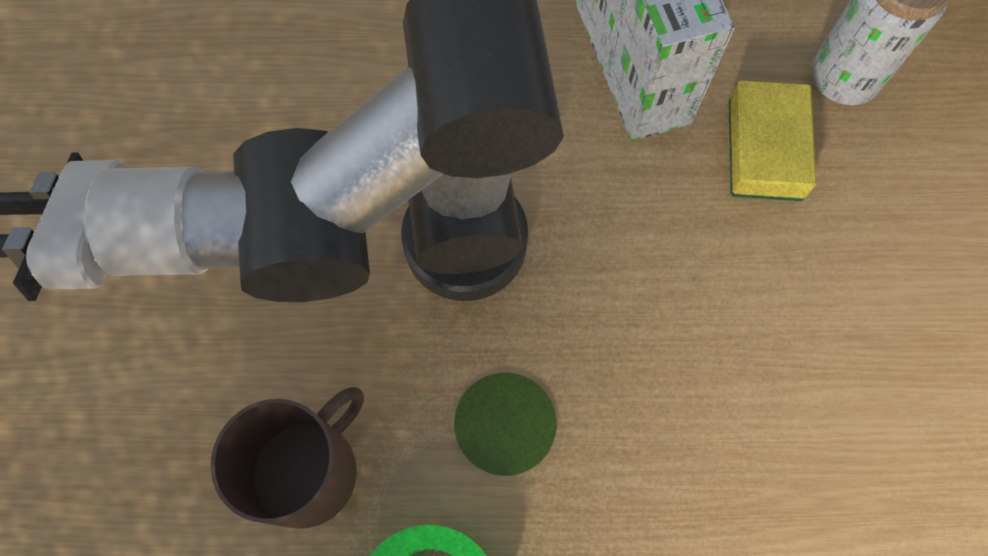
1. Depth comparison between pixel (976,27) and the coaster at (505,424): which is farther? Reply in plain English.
Comparing how far pixel (976,27) and the coaster at (505,424) are from the camera, the farther is pixel (976,27).
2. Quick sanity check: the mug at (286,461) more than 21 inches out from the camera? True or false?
true
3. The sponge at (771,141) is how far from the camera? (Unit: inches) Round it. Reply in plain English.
The sponge at (771,141) is at a depth of 30 inches.
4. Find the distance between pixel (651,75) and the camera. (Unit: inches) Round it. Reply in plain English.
The range from the camera to pixel (651,75) is 28 inches.
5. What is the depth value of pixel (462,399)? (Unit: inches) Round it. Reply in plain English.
From the viewpoint of this photo, pixel (462,399) is 29 inches away.
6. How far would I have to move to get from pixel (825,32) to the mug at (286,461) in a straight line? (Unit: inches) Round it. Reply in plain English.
distance from pixel (825,32) to the mug at (286,461) is roughly 26 inches
